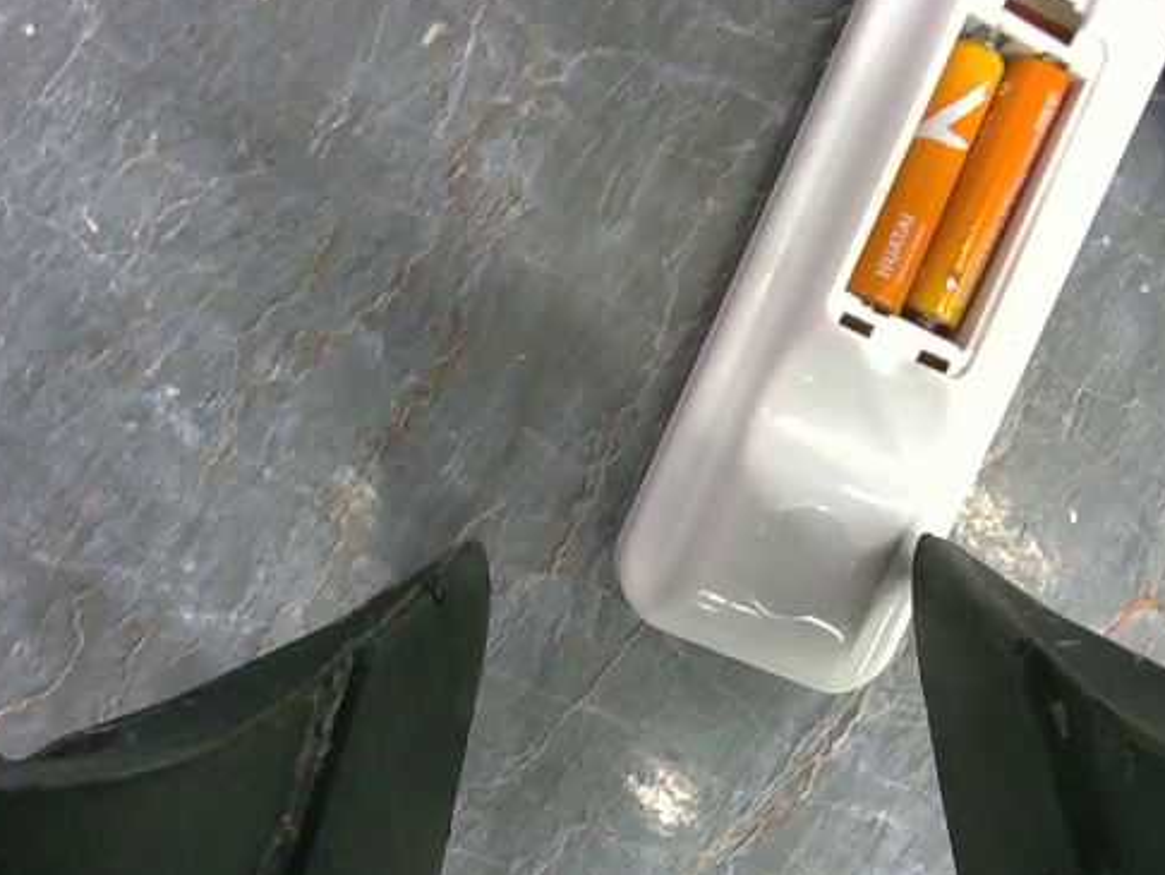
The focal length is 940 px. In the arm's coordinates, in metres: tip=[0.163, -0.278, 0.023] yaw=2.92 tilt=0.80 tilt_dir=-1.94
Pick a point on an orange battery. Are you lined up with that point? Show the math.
Orange battery: at (880, 279)
Where the gripper would land if lowered straight down: (697, 571)
Offset right in the picture ≈ 0.027 m
Offset up in the picture ≈ 0.045 m
Picture right, in the arm's axes = (cos(yaw), sin(yaw)) = (cos(2.92), sin(2.92)) = (-0.976, 0.220)
Picture up, in the arm's axes = (-sin(yaw), cos(yaw)) = (-0.220, -0.976)
Move = offset right * picture right + offset up * picture up = 0.027 * (-0.976, 0.220) + 0.045 * (-0.220, -0.976) = (-0.036, -0.038) m
Target = tip + move = (0.163, -0.278) + (-0.036, -0.038) = (0.127, -0.316) m
Distance to move = sqrt((-0.036)^2 + (-0.038)^2) = 0.052 m
Lined up (within 0.02 m)? 0.052 >= 0.02, so no
